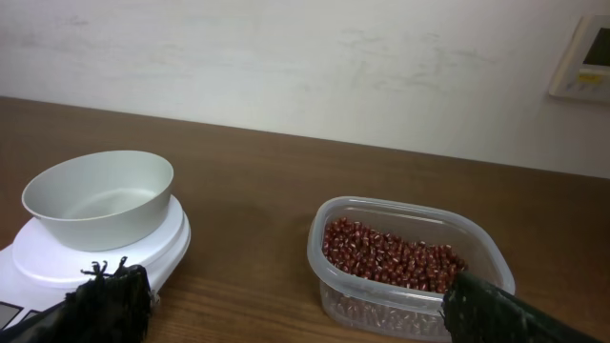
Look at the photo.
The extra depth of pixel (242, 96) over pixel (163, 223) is 30.9 cm.
